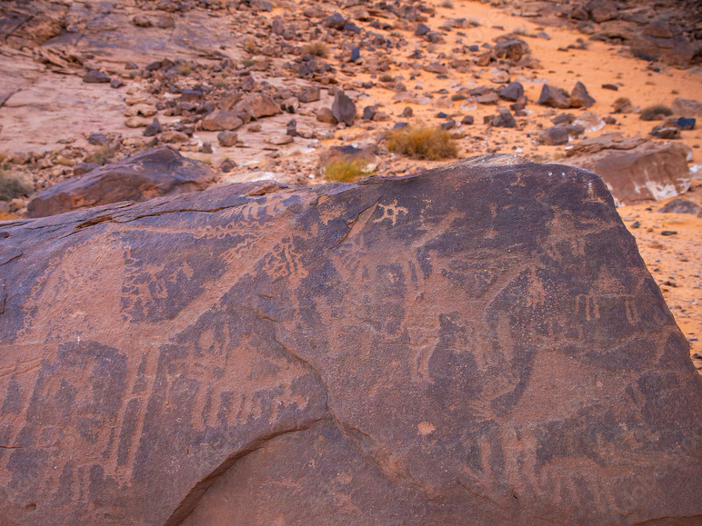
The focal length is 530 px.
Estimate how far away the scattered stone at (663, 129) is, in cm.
598.0
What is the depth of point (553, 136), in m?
6.016
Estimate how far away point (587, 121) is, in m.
6.605
